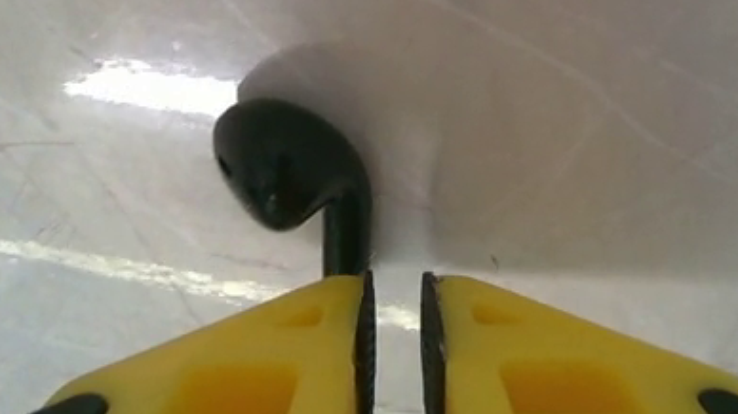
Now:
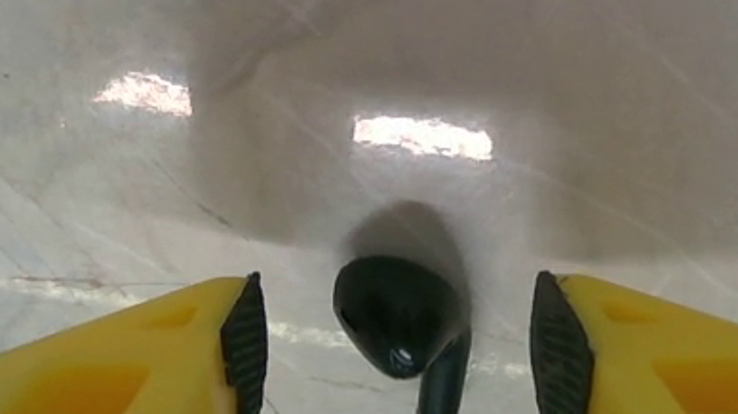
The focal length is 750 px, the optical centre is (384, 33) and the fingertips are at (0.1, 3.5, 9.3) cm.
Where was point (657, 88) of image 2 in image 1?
out of view
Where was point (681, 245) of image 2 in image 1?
[602, 87]
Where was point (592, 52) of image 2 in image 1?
out of view
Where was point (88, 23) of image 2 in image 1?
out of view
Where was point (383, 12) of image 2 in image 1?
out of view
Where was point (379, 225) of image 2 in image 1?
[263, 63]
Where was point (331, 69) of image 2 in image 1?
out of view
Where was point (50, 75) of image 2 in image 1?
out of view
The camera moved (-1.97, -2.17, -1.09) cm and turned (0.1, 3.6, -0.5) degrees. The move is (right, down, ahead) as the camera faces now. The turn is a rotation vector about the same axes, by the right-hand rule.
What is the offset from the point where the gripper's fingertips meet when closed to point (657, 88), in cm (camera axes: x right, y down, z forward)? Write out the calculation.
Same point in image 1: out of view, so can't triangulate
Depth by eye ≈ 8.8 cm
Right of the camera = (x - centre x) · depth / focal length = (657 - 384) · 8.8 / 750 = 3.2 cm
Down from the camera = (y - centre y) · depth / focal length = (88 - 33) · 8.8 / 750 = 0.6 cm
From the fingertips = (right, down, depth) - fingertips = (3.2, 0.6, 8.8) - (0.1, 3.5, 9.3) = (3.1, -2.9, -0.5) cm
Between the fingers? no
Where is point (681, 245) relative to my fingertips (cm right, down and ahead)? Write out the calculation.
Same point in image 1: (602, 87)
Lens distortion: small
With the camera's turn undone = (602, 87) rotated by (-0.1, -3.6, 0.5) degrees = (551, 89)
Disparity in y = 89 - 245 = -156 px
Pixels from centre = 89 - 33 = 56 px
Depth = (focal length · move down - pixels from centre · move ahead) / disparity = (750 · (-2.17) - 56 · (-1.09)) / (-156) = (-1627.5 - (-61.04)) / (-156) = -1566.46 / (-156) = 10.0 cm
Right of the camera = (x - centre x) · depth / focal length = (681 - 384) · 10.0 / 750 = 4.0 cm
Down from the camera = (y - centre y) · depth / focal length = (245 - 33) · 10.0 / 750 = 2.8 cm
From the fingertips = (right, down, depth) - fingertips = (4.0, 2.8, 10.0) - (0.1, 3.5, 9.3) = (3.9, -0.7, 0.7) cm
Between the fingers? maybe
